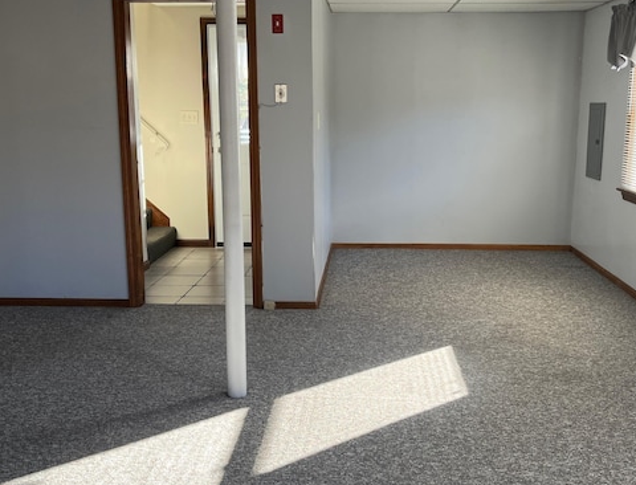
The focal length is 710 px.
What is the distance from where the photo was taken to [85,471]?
2.70m

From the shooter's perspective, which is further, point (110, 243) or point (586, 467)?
point (110, 243)

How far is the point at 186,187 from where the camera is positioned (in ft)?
22.2

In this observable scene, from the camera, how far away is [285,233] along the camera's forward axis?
4.69 metres

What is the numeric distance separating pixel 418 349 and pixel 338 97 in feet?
10.7

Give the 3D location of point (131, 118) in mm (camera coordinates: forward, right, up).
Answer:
(4736, -1217, 811)

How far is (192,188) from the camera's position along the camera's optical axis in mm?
6752

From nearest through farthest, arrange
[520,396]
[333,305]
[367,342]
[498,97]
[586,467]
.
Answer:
[586,467] < [520,396] < [367,342] < [333,305] < [498,97]

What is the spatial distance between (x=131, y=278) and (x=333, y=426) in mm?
2294

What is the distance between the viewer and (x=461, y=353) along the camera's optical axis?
3.89 meters

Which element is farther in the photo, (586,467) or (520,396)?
(520,396)

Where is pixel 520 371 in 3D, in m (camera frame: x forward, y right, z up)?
(3.60, 1.04, -0.67)

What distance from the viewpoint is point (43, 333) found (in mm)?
4338

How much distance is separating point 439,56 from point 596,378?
3.75 m

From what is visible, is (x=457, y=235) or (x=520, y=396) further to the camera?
(x=457, y=235)

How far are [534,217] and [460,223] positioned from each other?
69 centimetres

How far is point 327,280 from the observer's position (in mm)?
5544

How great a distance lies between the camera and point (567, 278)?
5.51m

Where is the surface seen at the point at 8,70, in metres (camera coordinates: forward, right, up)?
(4.66, -1.97, 1.09)

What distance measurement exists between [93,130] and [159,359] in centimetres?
168

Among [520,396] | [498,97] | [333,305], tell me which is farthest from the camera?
[498,97]

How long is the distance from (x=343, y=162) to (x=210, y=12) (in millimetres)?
1787

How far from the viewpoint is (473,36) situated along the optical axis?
6305 mm
